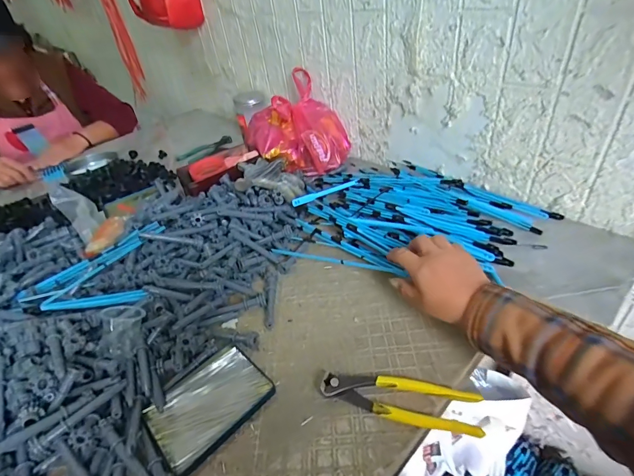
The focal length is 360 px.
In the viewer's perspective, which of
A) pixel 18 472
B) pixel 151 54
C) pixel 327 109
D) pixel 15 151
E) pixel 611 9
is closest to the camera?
pixel 18 472

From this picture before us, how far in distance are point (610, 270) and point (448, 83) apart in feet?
1.208

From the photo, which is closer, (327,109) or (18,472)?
(18,472)

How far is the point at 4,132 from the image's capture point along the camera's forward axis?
1.061m

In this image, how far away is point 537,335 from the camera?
32.1cm

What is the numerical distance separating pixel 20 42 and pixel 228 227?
95.5 cm

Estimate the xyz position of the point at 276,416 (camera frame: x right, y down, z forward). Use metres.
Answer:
(-0.044, 0.196, 0.392)

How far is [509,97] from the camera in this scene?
1.772ft

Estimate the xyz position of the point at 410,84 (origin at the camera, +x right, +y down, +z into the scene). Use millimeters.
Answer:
(168, -275, 639)

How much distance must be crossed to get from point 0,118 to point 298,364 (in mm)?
1199

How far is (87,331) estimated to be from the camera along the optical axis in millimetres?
456

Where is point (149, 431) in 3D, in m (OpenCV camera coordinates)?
(-0.183, 0.211, 0.388)

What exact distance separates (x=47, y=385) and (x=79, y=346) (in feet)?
0.158

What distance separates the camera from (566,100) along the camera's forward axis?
49.1cm

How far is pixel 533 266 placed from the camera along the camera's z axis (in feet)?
1.624

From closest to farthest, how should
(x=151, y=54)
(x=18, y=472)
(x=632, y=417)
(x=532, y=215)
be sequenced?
(x=632, y=417) → (x=18, y=472) → (x=532, y=215) → (x=151, y=54)

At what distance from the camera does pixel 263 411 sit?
398 millimetres

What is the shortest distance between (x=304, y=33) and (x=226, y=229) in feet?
1.546

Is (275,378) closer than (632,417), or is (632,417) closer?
(632,417)

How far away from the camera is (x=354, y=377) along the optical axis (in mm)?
411

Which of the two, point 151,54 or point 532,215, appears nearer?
point 532,215

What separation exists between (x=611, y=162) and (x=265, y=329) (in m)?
0.527

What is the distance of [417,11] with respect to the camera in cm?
57.1
